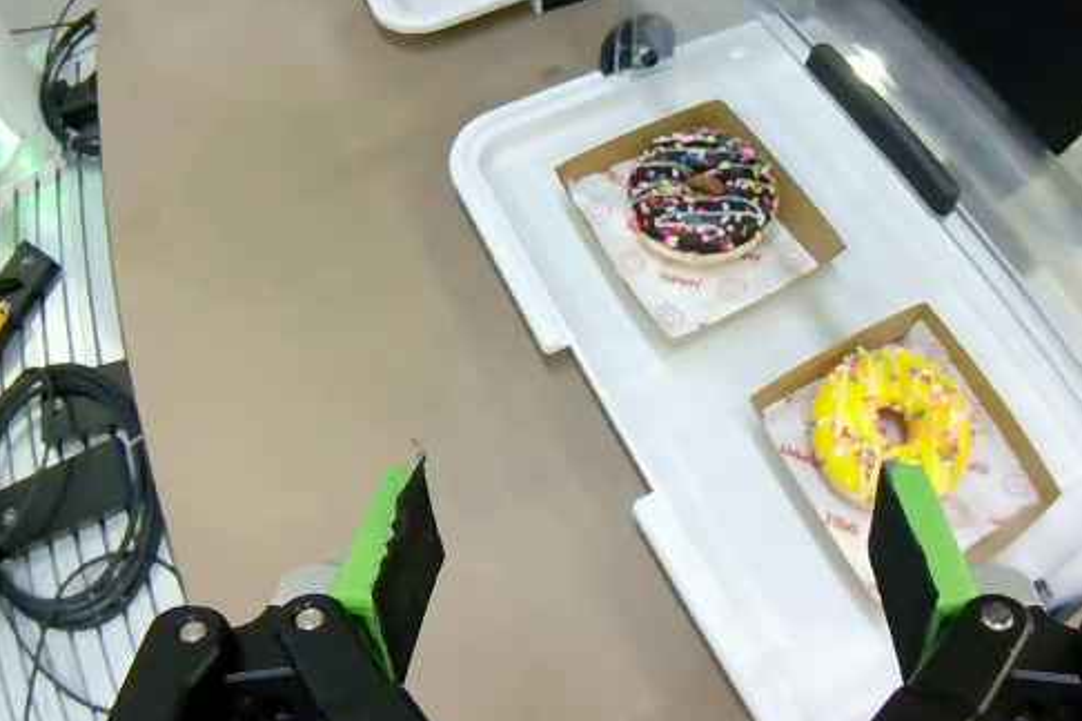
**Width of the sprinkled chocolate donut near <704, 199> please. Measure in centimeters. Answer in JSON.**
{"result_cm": 9.1}

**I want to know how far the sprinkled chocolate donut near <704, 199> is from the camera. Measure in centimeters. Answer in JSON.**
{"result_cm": 48.7}

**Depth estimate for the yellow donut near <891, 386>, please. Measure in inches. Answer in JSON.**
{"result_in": 16.8}

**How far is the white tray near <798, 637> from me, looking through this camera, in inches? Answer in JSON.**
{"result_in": 15.1}

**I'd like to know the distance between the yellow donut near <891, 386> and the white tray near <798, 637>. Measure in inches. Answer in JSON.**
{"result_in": 5.8}

